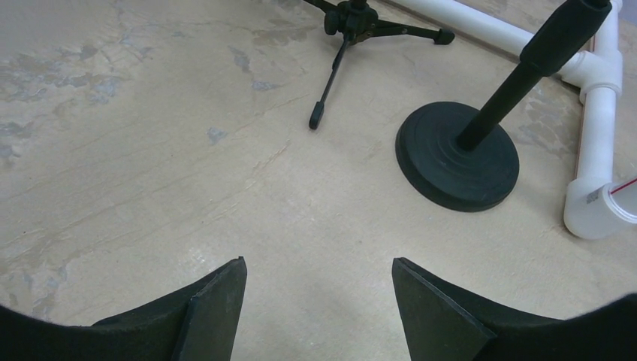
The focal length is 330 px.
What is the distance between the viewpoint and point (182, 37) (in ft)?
1.068

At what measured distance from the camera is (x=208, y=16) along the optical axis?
0.346m

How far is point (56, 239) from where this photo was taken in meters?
0.218

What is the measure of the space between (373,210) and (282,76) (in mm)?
160

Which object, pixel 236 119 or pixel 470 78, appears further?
pixel 470 78

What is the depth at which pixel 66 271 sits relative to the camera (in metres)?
0.209

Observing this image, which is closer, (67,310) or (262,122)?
(67,310)

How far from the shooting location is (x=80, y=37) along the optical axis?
0.309m

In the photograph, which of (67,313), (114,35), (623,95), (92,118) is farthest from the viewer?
(623,95)

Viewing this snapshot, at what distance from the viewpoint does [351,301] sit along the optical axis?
0.731 feet

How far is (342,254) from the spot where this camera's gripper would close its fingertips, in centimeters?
9.5

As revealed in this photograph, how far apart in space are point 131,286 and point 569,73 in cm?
45.6

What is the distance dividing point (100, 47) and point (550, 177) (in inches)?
17.28

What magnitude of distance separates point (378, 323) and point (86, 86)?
31.0 centimetres

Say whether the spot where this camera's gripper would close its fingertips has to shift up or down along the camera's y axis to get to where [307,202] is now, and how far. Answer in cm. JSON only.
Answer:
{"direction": "up", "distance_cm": 2.2}

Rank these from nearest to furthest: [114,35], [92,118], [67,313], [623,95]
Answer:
[67,313] < [92,118] < [114,35] < [623,95]

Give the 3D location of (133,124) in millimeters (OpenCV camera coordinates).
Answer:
(-159, -50, 269)

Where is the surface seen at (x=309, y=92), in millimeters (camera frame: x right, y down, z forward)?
(-15, -88, 311)

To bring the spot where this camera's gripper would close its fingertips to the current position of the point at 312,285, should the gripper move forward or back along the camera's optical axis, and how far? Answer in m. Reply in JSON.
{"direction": "forward", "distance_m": 0.079}

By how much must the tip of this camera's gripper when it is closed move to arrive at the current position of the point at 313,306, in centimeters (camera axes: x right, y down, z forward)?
(-0.5, 4.6, 7.2)

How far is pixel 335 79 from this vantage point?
0.324 metres

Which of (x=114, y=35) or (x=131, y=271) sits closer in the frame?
(x=131, y=271)

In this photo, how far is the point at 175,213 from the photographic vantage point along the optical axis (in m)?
0.238

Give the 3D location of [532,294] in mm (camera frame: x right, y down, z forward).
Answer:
(156, 82, 242)

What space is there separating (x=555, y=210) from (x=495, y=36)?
206mm

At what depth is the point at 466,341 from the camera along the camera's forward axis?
0.074 meters
